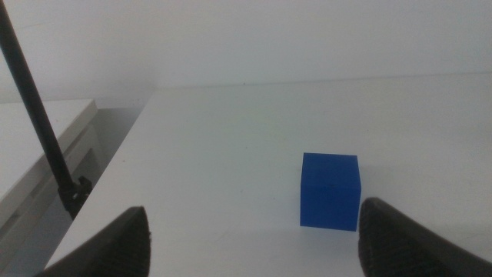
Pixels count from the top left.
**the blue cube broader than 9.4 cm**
No

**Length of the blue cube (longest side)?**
7.1 cm

